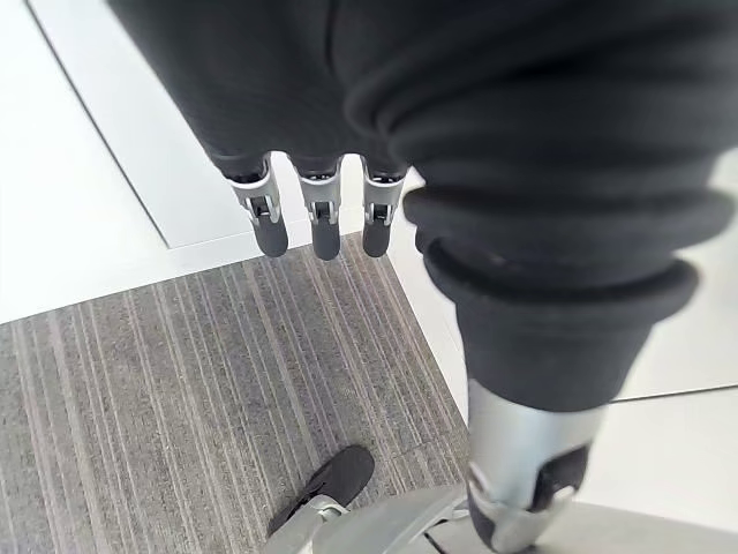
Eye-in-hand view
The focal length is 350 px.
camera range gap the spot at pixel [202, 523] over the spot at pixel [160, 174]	12 centimeters.
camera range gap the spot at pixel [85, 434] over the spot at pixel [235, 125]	42 centimeters.
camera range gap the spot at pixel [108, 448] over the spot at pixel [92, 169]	16 centimeters.
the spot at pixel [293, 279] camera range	64 centimeters.
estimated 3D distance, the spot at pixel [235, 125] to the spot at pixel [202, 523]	59 centimeters.
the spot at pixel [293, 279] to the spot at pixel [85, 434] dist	37 centimeters.
